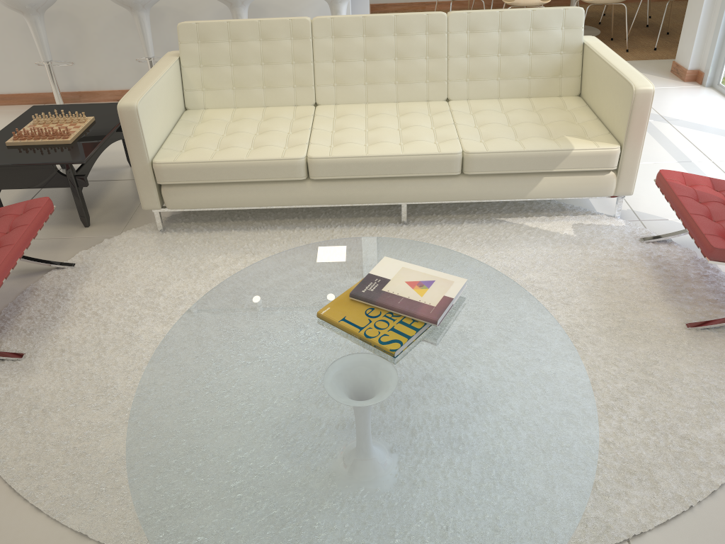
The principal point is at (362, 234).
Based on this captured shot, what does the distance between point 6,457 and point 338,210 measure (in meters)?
1.98

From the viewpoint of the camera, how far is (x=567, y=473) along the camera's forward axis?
154 cm

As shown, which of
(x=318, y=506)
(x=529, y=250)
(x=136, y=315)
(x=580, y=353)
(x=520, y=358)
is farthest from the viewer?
(x=529, y=250)

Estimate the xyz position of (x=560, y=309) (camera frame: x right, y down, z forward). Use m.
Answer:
(0.86, 0.32, 2.71)

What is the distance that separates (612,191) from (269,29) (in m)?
2.10

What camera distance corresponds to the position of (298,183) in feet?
10.6

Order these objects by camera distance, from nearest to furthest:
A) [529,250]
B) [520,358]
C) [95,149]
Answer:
[520,358] < [529,250] < [95,149]

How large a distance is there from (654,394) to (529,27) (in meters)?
2.23

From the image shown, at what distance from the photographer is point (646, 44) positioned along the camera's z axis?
20.4ft

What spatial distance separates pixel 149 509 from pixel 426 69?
2.85 meters

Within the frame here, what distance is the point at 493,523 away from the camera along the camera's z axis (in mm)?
1433

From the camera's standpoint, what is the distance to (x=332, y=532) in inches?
56.3

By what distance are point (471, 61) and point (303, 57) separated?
980 millimetres

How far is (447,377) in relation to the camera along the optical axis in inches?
72.2

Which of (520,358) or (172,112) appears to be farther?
(172,112)

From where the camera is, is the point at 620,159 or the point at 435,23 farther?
the point at 435,23

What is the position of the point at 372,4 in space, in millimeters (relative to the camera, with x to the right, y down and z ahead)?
(120, -2896, 7882)

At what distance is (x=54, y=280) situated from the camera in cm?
304

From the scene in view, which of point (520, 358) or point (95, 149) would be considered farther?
point (95, 149)

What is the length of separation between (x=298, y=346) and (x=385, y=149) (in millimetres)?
1466

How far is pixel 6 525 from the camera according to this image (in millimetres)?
1928

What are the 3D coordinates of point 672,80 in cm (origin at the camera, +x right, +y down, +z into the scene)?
(259, -129, 524)

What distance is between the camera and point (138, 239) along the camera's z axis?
10.9 feet
